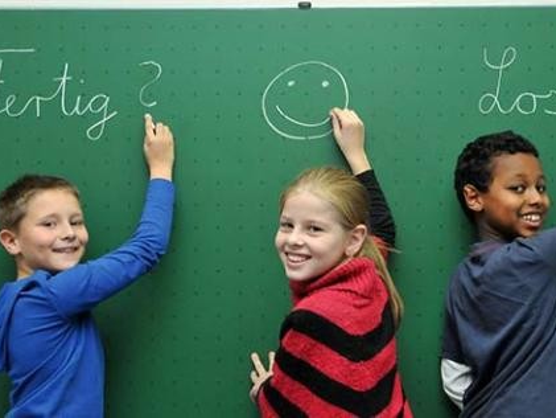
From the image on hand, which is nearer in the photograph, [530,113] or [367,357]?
[367,357]

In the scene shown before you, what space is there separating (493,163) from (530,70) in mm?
256

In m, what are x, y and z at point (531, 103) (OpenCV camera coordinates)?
(0.55, -0.23, 1.42)

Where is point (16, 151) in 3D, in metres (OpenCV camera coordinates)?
(-0.57, -0.12, 1.48)

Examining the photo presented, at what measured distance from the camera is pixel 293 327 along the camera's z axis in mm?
1127

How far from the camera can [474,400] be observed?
4.24 feet

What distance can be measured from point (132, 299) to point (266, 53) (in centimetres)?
60

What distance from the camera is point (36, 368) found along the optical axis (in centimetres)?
129

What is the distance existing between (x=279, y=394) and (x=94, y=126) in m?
0.72

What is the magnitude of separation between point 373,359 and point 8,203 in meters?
0.79

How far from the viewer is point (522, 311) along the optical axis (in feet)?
4.03

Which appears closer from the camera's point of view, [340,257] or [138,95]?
[340,257]

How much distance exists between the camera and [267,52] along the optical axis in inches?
57.5

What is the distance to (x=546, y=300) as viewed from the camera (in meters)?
1.24

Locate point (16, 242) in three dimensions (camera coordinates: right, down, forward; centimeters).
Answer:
(-53, 7, 138)

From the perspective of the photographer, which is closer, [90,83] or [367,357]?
[367,357]

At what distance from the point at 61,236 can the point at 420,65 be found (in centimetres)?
83

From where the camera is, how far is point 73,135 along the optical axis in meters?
1.48

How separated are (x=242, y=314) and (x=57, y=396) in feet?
1.30

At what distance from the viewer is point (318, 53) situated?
145cm

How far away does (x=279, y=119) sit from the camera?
1.45 metres
